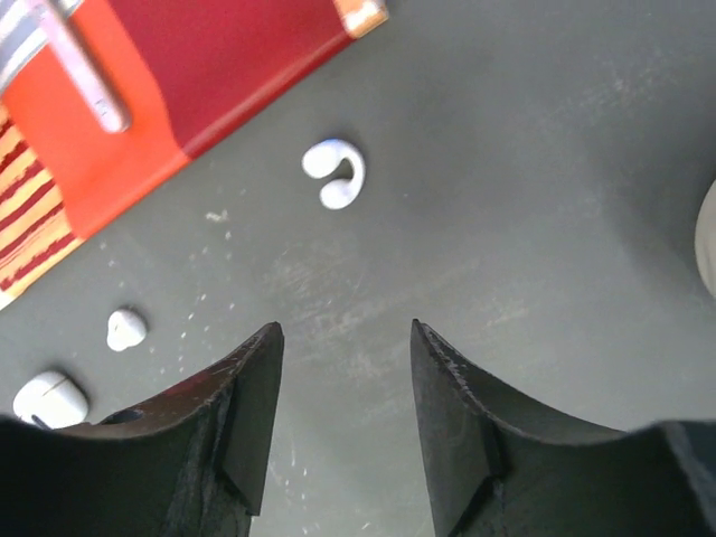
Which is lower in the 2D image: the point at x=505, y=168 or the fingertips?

The fingertips

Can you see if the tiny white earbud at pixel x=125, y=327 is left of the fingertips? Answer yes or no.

Yes

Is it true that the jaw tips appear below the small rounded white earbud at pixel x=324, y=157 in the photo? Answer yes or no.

Yes

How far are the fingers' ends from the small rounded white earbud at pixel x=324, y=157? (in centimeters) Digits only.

7.4

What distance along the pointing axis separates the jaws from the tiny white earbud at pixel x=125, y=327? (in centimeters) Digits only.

6.0

